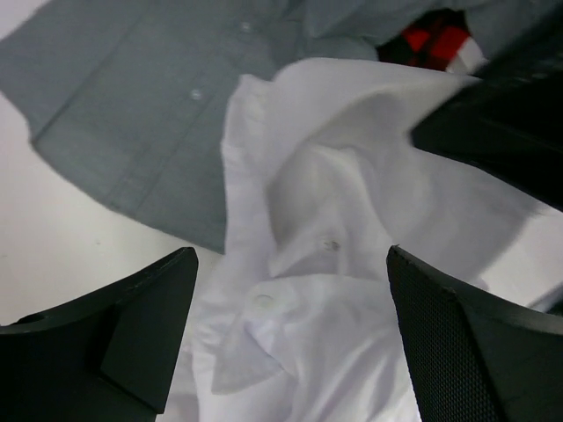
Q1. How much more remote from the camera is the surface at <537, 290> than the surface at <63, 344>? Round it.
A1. 31 cm

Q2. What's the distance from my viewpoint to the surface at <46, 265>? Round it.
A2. 33 cm

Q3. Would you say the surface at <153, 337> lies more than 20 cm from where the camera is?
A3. No

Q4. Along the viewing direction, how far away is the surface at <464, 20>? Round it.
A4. 39 cm

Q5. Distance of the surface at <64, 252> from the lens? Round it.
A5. 33 cm

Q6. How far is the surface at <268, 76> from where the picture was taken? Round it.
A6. 36 cm

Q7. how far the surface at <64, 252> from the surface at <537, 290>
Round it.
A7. 50 cm

